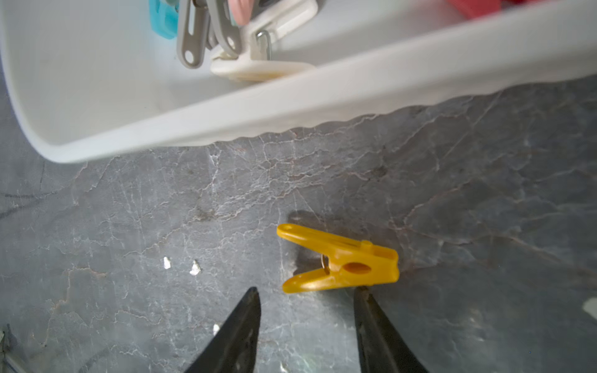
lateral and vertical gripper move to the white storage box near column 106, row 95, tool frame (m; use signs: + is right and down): [-0.096, -0.077]
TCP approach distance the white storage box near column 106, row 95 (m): 0.044
